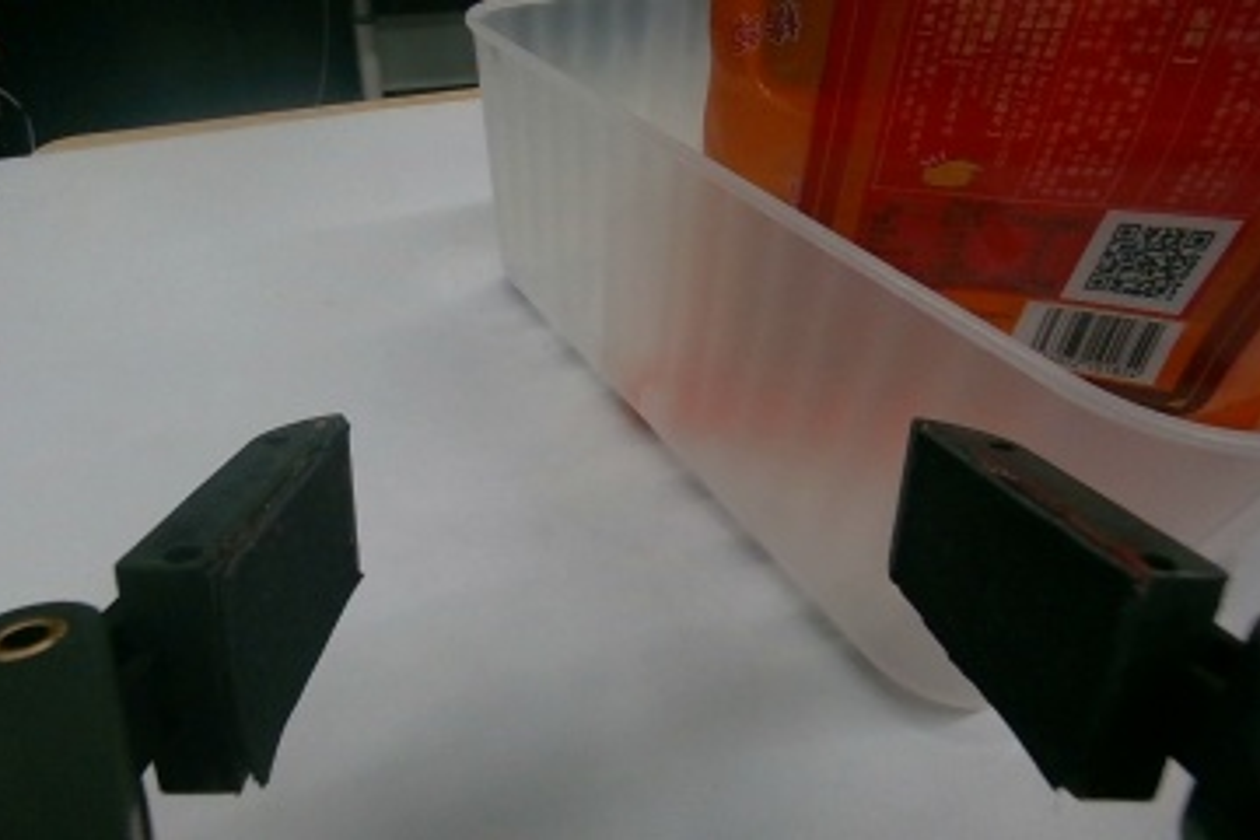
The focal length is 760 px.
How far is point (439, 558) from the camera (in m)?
0.199
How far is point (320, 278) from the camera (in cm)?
29.3
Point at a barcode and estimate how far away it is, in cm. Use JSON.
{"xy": [1111, 344], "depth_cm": 19.5}
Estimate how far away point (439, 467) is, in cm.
22.3
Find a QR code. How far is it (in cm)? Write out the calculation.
Location: (1153, 253)
Edges: (1144, 310), (1157, 216)
Span in the image = √((1157 − 1144)² + (310 − 216)²) = 95 px
Actual span ≈ 2.3 cm
Depth = focal length × actual span / span in the image = 760 × 2.3 / 95 = 18.4 cm
